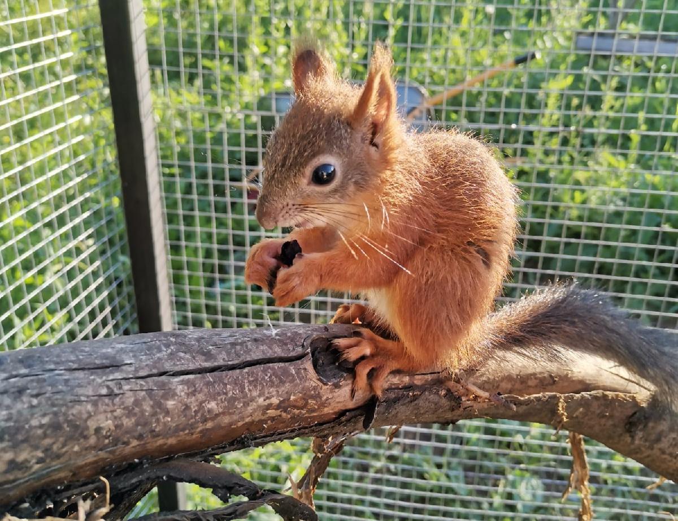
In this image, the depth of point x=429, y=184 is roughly 28.7 cm.
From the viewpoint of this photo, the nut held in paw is 29.2 cm away.
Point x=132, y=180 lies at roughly 36.2 cm from the camera.
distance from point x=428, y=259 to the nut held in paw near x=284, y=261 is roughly 4.7 cm
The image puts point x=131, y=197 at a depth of 36.6 cm.
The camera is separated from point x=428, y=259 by 27.7 cm.
